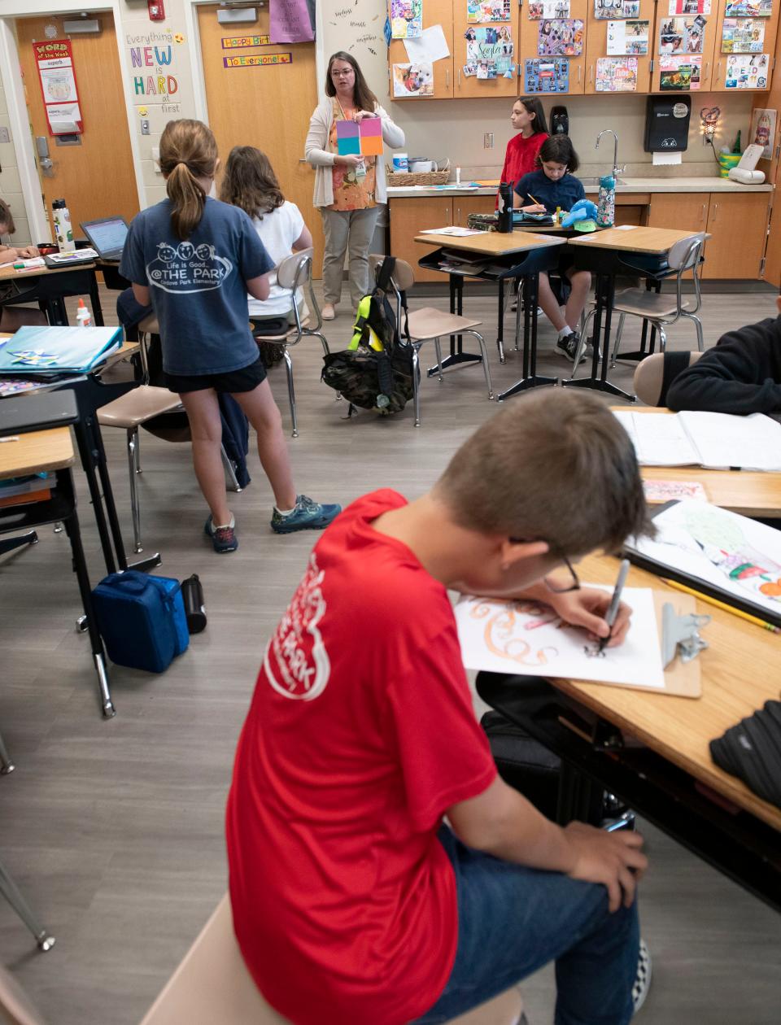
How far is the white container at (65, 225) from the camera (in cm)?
482.4
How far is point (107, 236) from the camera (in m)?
4.773
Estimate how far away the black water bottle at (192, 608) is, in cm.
265.3
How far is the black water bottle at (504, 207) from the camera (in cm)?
461.7
